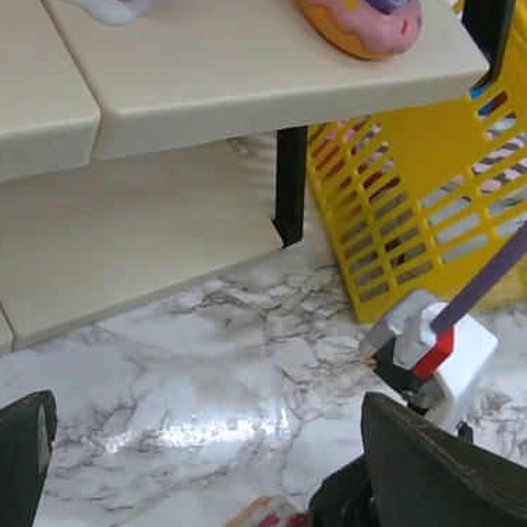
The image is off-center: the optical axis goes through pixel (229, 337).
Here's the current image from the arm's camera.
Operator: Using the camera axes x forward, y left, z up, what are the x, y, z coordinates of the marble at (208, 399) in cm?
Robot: [41.0, 1.6, -4.7]
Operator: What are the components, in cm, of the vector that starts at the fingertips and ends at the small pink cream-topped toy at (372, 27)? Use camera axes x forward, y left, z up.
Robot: [6.7, -6.4, 14.2]
